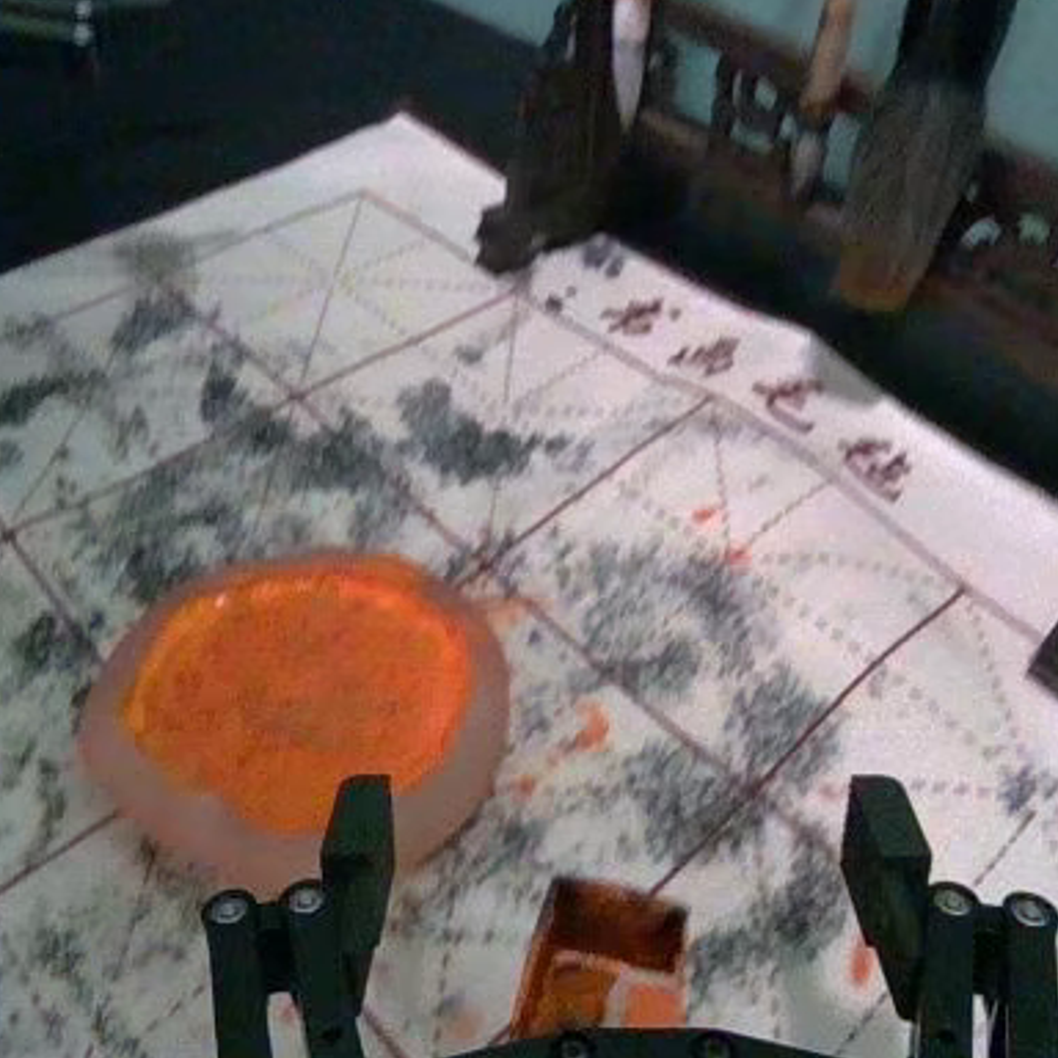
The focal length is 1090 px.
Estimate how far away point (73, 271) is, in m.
0.417
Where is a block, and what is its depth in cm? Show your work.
Location: (599, 965)
Endpoints: (527, 957), (684, 957)
Span in the image = 684 - 527 = 157 px
Real span ≈ 2.9 cm
Distance from the camera = focal length × real span / span in the image = 1090 × 2.9 / 157 = 20.1 cm
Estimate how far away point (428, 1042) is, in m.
0.222
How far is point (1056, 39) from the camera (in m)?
0.384
